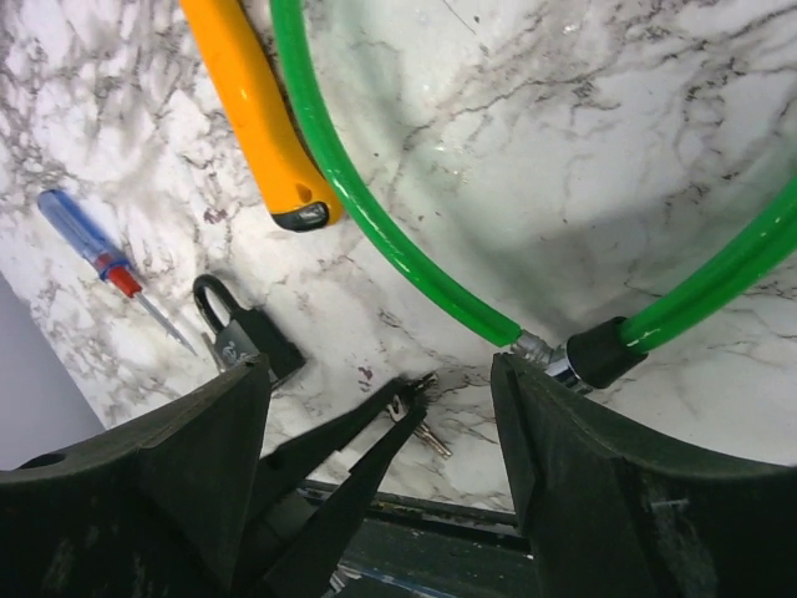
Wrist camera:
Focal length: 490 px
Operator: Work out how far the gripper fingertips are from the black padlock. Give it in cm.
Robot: 16.8 centimeters.
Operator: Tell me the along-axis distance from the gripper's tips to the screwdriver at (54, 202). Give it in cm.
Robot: 23.6 centimeters.
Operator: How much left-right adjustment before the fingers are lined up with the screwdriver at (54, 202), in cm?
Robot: Left: 27.7 centimeters.
